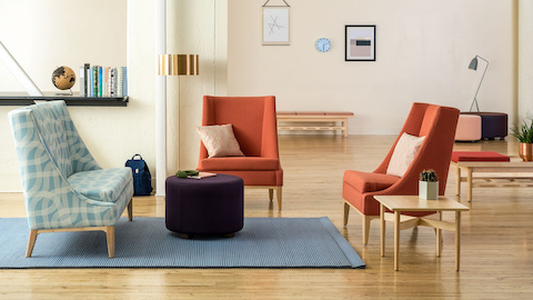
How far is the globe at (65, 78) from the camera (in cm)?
623.4
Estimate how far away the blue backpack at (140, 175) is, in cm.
613.7
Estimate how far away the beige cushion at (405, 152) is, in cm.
462.5
